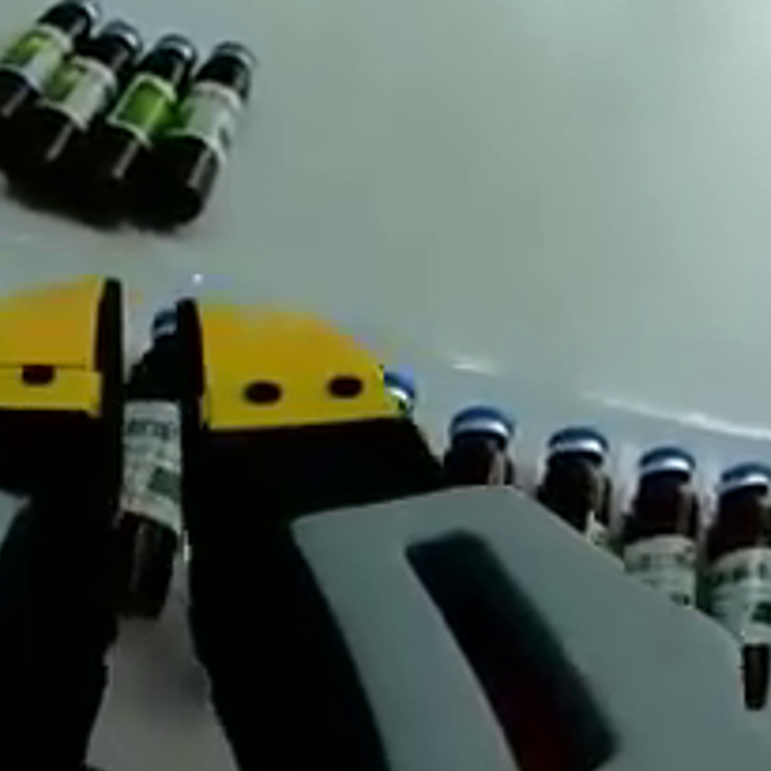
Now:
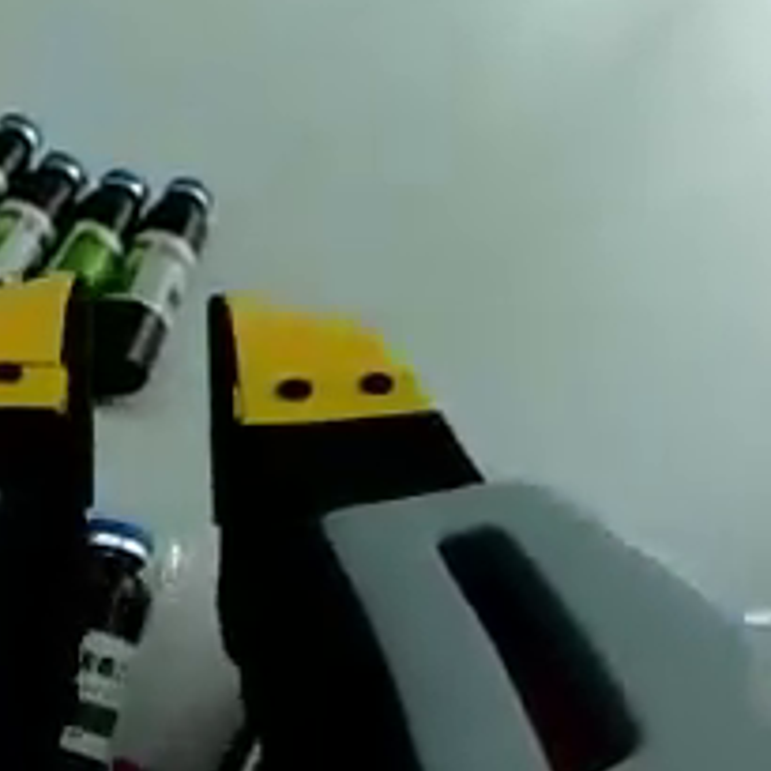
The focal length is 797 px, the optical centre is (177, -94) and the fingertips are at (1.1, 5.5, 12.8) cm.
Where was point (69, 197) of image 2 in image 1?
[128, 58]
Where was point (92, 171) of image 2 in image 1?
[147, 37]
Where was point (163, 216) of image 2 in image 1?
[213, 71]
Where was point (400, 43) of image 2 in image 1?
out of view
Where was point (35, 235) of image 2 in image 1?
[100, 85]
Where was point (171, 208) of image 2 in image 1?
[219, 66]
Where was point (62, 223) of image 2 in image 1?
[123, 76]
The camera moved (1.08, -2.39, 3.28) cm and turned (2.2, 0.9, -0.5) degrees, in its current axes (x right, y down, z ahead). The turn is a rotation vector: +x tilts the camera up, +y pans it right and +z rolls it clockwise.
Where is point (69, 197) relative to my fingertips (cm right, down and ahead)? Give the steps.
Same point in image 1: (128, 58)
Lens distortion: too large to triangulate
Depth ~ 20.7 cm
Right of the camera ~ -3.0 cm
Down from the camera ~ 8.0 cm
Offset = (right, down, depth) - fingertips = (-3.0, 8.0, 20.7) - (1.1, 5.5, 12.8) = (-4.1, 2.5, 7.9) cm
Between the fingers? no
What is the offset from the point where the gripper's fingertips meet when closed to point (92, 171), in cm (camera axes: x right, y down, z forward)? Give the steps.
Same point in image 1: (147, 37)
Lens distortion: too large to triangulate
Depth ~ 23.8 cm
Right of the camera ~ -2.7 cm
Down from the camera ~ 8.3 cm
Offset = (right, down, depth) - fingertips = (-2.7, 8.3, 23.8) - (1.1, 5.5, 12.8) = (-3.8, 2.8, 11.0) cm
Between the fingers? no
